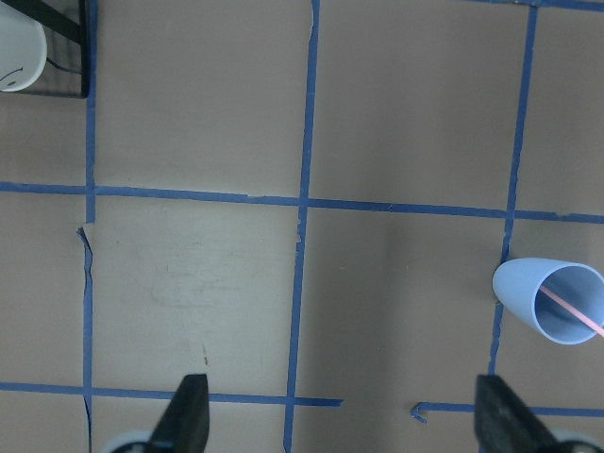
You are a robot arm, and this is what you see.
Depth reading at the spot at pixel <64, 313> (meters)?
0.51

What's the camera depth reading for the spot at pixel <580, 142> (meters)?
0.50

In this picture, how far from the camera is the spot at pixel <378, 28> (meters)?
0.48

